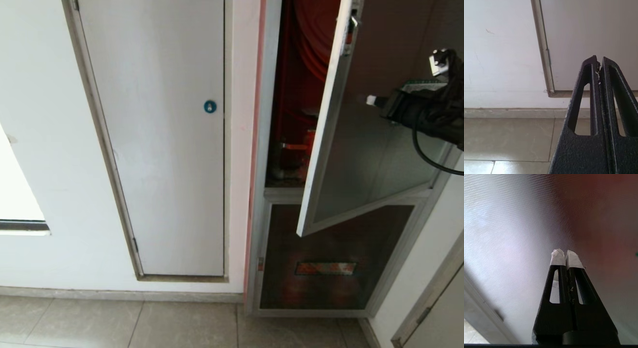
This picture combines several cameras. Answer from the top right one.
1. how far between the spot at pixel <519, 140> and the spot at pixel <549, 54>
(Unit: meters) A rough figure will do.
0.56 m
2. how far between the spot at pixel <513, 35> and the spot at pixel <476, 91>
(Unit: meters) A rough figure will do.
0.52 m
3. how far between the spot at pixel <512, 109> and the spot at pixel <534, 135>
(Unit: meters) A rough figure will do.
0.23 m
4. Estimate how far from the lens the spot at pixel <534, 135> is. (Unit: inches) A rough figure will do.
58 in
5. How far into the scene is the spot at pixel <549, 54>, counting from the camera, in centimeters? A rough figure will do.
126 cm
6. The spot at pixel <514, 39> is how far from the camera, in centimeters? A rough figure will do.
119 cm
